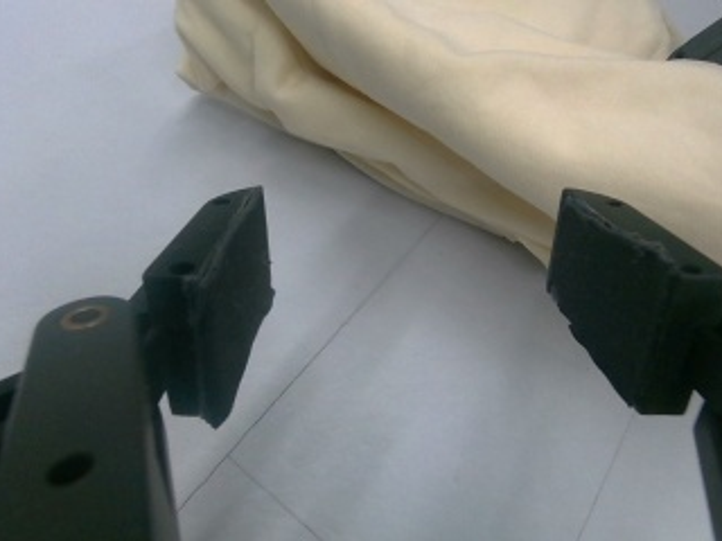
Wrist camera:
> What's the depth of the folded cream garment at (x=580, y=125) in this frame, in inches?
about 5 inches
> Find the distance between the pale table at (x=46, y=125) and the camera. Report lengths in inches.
about 7 inches
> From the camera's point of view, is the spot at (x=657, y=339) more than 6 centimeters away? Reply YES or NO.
YES
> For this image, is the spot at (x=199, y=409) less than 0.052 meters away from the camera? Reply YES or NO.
NO
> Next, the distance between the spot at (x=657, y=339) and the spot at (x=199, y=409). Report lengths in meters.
about 0.08 meters
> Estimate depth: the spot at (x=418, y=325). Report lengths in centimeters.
about 16 centimeters
